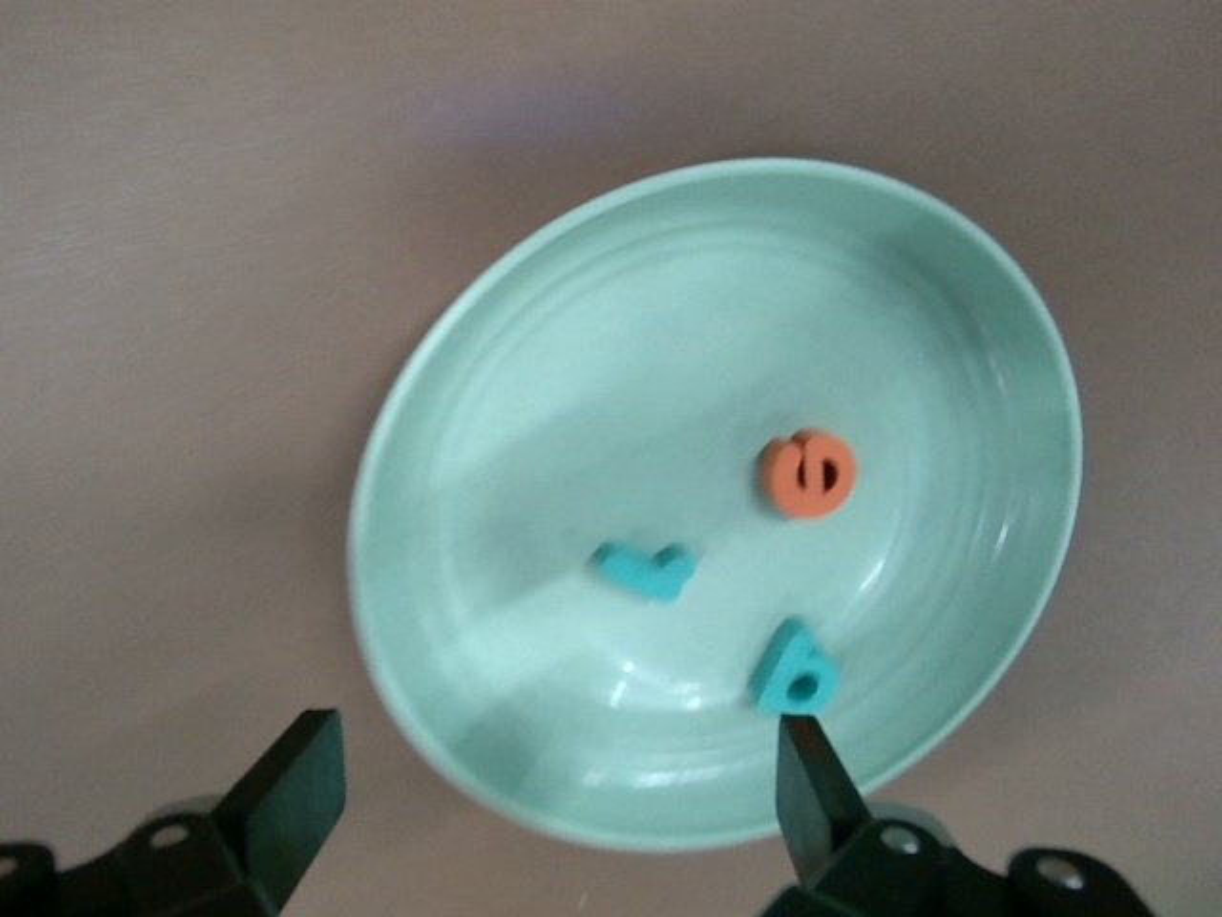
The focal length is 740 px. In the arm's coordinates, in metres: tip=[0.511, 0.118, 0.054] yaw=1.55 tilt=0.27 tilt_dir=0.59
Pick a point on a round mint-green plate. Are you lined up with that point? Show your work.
Round mint-green plate: pixel (715, 310)
Where the gripper would land: (547, 609)
Offset right in the image ≈ 0.047 m
Offset up in the image ≈ 0.084 m
Image right, in the arm's axes = (cos(yaw), sin(yaw)) = (cos(1.55), sin(1.55)) = (0.021, 1.000)
Image up, in the arm's axes = (-sin(yaw), cos(yaw)) = (-1.000, 0.021)
Move = offset right × image right + offset up × image up = 0.047 × (0.021, 1.000) + 0.084 × (-1.000, 0.021) = (-0.083, 0.049) m
New position = tip + move = (0.511, 0.118) + (-0.083, 0.049) = (0.428, 0.167) m
Length of the move = √((-0.083)² + 0.049²) = 0.096 m
Lined up (within 0.02 m)? 0.096 ≥ 0.02, so no
